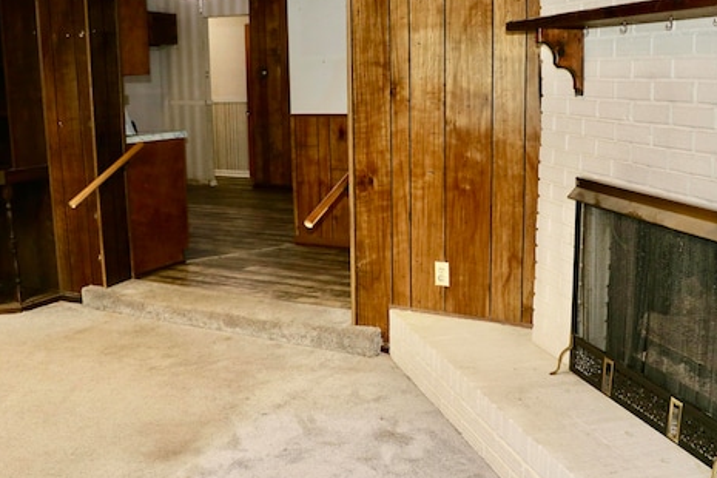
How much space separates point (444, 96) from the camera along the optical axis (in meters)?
3.76

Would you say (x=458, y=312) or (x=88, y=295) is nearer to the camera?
(x=458, y=312)

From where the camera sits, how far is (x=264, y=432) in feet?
10.6

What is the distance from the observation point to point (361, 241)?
410 centimetres

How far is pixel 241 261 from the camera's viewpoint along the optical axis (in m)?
5.76

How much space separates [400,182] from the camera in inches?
155

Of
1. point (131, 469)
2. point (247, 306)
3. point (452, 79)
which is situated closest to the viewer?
point (131, 469)

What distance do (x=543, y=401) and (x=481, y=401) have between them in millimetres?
232

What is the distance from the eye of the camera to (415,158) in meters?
3.89

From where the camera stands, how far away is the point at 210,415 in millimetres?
3431

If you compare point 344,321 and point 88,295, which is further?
point 88,295

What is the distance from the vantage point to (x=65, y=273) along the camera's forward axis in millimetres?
5298

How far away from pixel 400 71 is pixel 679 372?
198cm

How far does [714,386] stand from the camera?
2.32 m

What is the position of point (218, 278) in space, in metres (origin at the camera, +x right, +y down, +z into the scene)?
(-0.89, 0.25, 5.30)

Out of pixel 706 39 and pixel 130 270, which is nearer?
pixel 706 39

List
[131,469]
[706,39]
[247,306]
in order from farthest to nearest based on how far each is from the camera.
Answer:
1. [247,306]
2. [131,469]
3. [706,39]

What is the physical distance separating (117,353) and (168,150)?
1.83m

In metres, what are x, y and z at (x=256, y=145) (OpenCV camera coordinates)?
(-1.11, -1.02, 9.16)

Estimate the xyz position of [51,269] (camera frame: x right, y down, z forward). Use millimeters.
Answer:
(-1949, 193, 5355)

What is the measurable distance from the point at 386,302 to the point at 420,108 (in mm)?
975

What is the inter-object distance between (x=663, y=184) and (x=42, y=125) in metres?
3.89

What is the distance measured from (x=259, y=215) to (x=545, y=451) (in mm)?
5380
